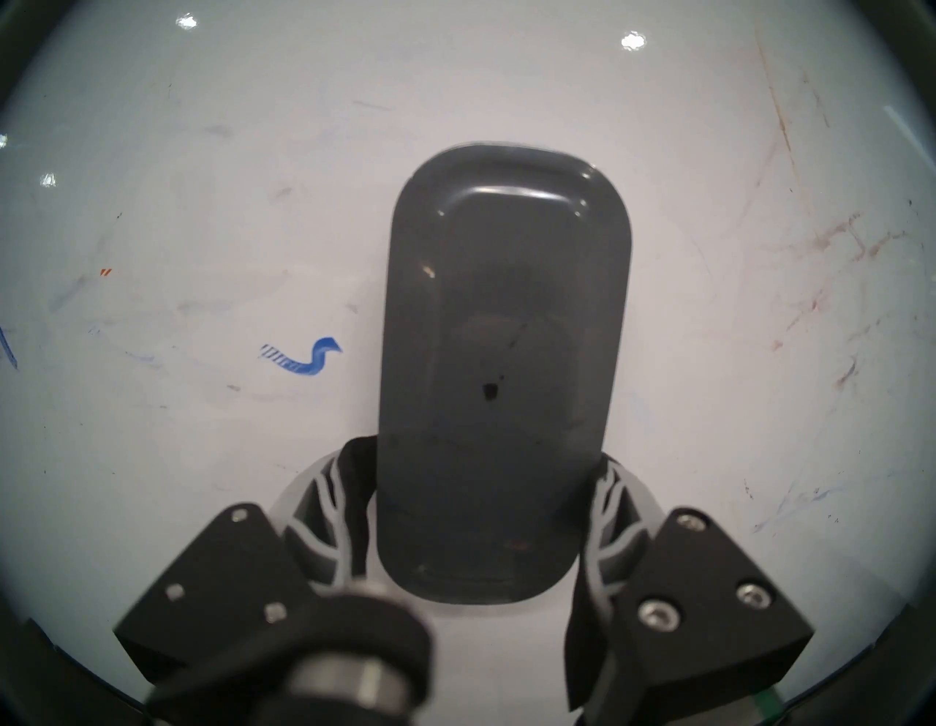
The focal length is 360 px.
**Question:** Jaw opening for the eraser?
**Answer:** about 2.5 inches

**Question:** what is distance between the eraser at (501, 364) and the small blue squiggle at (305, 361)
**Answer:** about 2.3 inches

